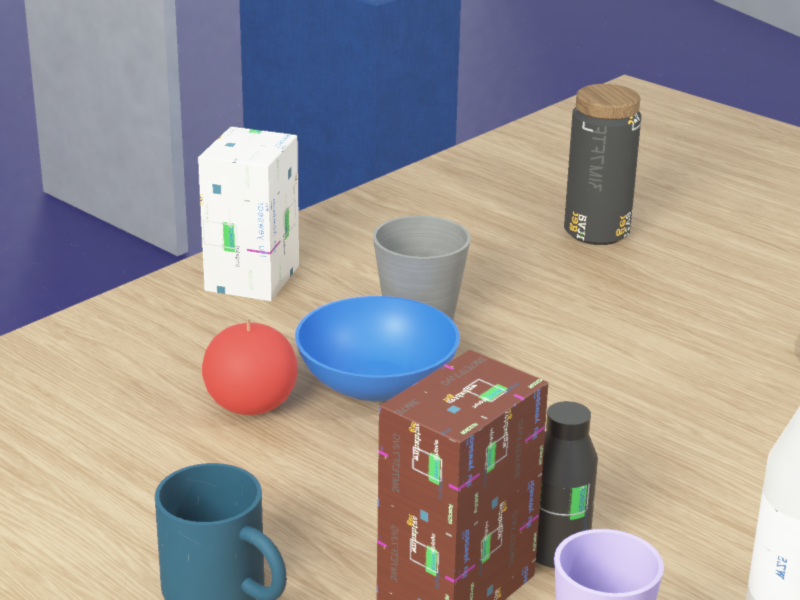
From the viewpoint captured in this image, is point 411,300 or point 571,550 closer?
point 571,550

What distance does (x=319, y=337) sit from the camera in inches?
52.63

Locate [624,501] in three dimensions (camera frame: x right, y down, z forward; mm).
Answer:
(169, 152, 1177)

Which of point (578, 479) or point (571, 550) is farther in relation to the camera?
point (578, 479)

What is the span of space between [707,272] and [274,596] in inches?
25.80

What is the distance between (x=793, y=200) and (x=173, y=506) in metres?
0.86

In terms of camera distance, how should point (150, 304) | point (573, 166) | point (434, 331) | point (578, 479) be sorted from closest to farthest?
point (578, 479), point (434, 331), point (150, 304), point (573, 166)

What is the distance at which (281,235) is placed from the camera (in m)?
1.45

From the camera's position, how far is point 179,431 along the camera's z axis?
1251 mm

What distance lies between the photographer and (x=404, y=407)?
98.9 cm

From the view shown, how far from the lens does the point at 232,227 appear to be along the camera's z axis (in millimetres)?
1421

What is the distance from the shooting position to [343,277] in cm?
149.1

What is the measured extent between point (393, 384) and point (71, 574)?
302mm

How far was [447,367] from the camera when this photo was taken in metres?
1.03

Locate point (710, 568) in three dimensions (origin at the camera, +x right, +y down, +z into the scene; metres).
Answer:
(0.220, 0.190, 1.107)

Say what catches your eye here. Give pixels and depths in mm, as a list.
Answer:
- mug (216, 546): 1025 mm

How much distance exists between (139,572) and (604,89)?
0.70 metres

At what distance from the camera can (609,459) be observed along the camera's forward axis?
4.022 feet
